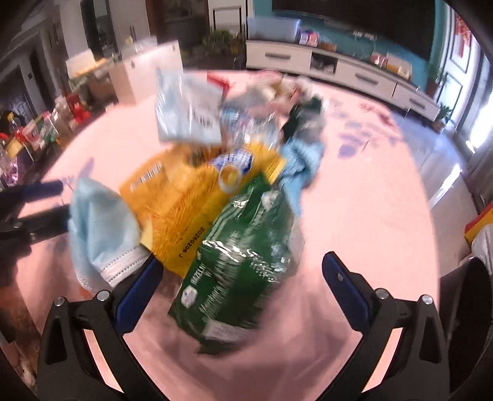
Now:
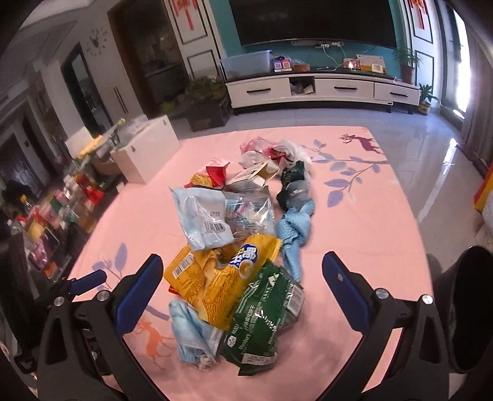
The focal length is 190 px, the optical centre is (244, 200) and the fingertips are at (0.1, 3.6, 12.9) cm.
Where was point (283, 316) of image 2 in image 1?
[281, 259]
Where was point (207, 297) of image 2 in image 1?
[159, 208]
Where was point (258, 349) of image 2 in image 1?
[235, 315]
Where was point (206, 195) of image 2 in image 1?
[201, 82]
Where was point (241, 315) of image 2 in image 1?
[213, 248]
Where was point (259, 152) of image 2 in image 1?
[271, 83]
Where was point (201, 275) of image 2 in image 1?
[163, 185]
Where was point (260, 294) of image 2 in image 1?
[248, 217]
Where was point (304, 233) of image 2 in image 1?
[311, 170]
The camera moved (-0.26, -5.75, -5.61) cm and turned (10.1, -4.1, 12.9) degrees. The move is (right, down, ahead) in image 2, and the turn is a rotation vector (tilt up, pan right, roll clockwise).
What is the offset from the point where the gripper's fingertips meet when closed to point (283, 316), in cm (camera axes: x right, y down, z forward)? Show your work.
Same point in image 1: (281, 259)
Lens distortion: too large to triangulate
Estimated depth ≈ 14.1 cm
Right of the camera ≈ 3.4 cm
Down from the camera ≈ 10.1 cm
From the fingertips = (right, down, depth) − fingertips = (3.4, 10.1, 14.1) − (0.1, 3.6, 12.9) = (3.3, 6.5, 1.2) cm
Would the fingertips close on that exact spot? no
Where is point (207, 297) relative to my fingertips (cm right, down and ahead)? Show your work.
Same point in image 1: (159, 208)
Lens distortion: too large to triangulate
Estimated depth ≈ 15.5 cm
Right of the camera ≈ -3.4 cm
Down from the camera ≈ 8.9 cm
From the fingertips = (right, down, depth) − fingertips = (-3.4, 8.9, 15.5) − (0.1, 3.6, 12.9) = (-3.5, 5.3, 2.6) cm
Would the fingertips close on that exact spot? no
